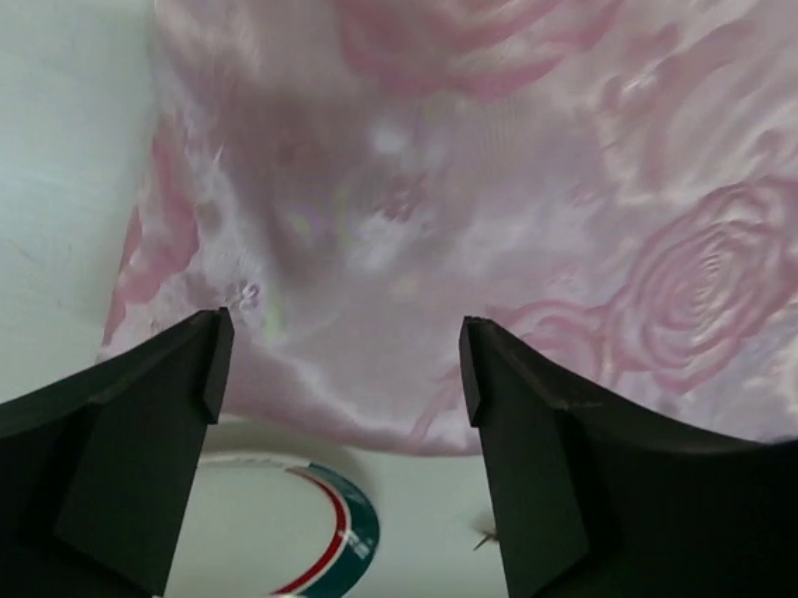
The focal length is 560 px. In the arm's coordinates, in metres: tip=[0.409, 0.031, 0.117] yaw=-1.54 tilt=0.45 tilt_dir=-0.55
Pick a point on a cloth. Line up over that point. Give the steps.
Cloth: at (477, 134)
Where the gripper would land: (289, 191)
Error right in the image ≈ 0.083 m
Error up in the image ≈ 0.019 m
Image right, in the arm's axes = (cos(yaw), sin(yaw)) = (cos(-1.54), sin(-1.54)) = (0.031, -1.000)
Image up, in the arm's axes = (-sin(yaw), cos(yaw)) = (1.000, 0.031)
Move = error right × image right + error up × image up = 0.083 × (0.031, -1.000) + 0.019 × (1.000, 0.031) = (0.022, -0.082) m
New position = tip + move = (0.409, 0.031) + (0.022, -0.082) = (0.431, -0.051) m
Distance to move = √(0.022² + (-0.082)²) = 0.085 m
Lined up already (within 0.02 m)? 0.085 ≥ 0.02, so no
